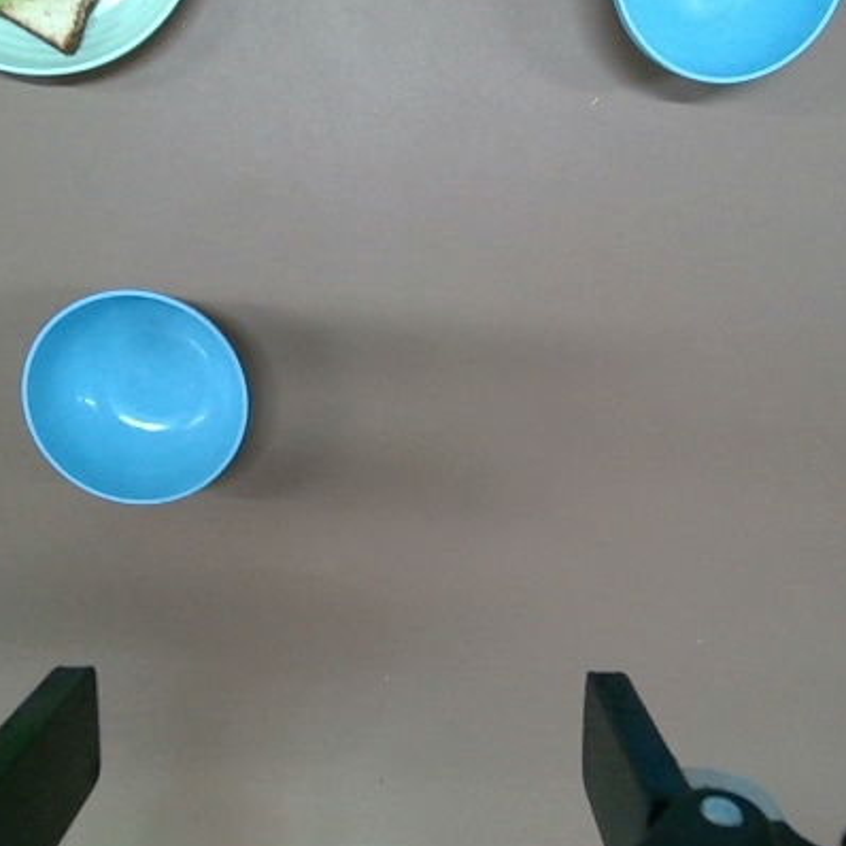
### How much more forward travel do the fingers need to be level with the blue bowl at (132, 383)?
37.8 cm

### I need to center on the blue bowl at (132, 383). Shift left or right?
left

